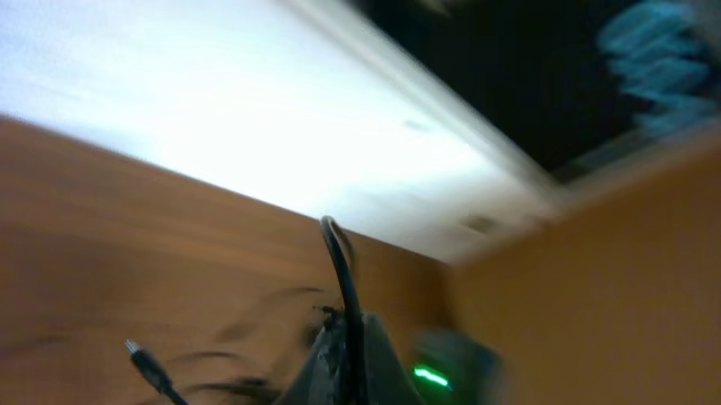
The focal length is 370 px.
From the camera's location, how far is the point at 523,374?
0.894 m

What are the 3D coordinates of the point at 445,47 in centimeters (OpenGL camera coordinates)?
(12.5, 23.1, -54.1)

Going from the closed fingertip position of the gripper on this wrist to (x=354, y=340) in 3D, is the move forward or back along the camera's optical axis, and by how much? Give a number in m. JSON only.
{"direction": "back", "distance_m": 0.019}

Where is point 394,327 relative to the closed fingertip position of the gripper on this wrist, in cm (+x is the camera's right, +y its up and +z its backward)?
(7.9, -25.5, -74.8)

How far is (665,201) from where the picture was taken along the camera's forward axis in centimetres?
78.5

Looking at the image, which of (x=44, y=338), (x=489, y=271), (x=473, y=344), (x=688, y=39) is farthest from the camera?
(x=489, y=271)

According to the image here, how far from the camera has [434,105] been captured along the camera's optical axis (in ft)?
1.949

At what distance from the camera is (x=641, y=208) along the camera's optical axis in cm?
81.4

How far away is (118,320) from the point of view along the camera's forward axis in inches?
18.58

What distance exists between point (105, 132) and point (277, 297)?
377mm

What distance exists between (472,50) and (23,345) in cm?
68.1

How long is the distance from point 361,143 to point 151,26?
333mm

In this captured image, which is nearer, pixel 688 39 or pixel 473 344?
pixel 473 344

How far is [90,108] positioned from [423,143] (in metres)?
0.499

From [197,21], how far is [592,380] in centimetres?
98.2

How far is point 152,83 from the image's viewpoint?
472 mm

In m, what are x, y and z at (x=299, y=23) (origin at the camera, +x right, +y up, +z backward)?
(-0.073, 0.212, -0.429)

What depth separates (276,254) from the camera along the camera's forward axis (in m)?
0.704

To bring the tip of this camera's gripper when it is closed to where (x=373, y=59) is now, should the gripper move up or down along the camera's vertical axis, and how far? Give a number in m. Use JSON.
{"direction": "up", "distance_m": 0.230}

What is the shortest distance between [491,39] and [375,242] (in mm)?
556

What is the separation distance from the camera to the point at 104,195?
20.95 inches

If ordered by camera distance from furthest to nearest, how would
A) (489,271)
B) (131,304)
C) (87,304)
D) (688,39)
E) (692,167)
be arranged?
(489,271)
(692,167)
(688,39)
(131,304)
(87,304)

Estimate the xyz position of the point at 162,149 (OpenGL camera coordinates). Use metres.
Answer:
(-0.314, 0.086, -0.576)

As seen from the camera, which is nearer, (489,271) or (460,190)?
(460,190)

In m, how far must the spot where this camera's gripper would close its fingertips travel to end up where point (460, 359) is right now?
0.211

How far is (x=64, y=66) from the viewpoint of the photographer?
0.437m

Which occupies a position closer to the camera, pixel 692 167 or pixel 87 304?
pixel 87 304
